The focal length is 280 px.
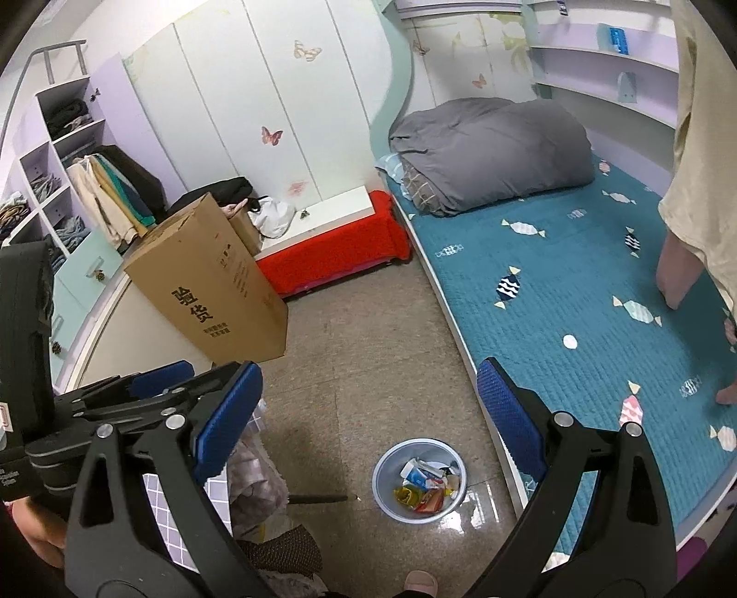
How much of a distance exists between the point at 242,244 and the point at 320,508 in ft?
4.021

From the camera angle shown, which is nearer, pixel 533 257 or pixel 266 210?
pixel 533 257

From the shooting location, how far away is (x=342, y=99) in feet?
4.167

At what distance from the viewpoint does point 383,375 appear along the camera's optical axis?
1147 millimetres

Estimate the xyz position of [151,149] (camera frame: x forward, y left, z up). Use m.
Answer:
(1.131, 1.266, 0.771)

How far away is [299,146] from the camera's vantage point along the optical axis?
1.413 meters

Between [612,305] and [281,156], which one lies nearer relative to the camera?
[612,305]

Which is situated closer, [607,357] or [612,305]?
[607,357]

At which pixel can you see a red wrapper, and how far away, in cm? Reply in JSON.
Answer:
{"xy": [431, 498], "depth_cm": 65.6}

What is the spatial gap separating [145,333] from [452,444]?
135.8 centimetres

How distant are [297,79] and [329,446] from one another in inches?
67.66

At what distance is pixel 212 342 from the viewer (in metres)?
1.264

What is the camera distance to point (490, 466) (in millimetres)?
740

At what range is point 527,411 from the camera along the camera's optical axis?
0.240ft

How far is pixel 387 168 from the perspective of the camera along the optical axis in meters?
1.442

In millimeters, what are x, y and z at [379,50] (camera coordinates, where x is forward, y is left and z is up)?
(1106, -45, 1207)

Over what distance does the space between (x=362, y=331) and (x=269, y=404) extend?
577 millimetres

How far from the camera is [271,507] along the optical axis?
39.4 centimetres
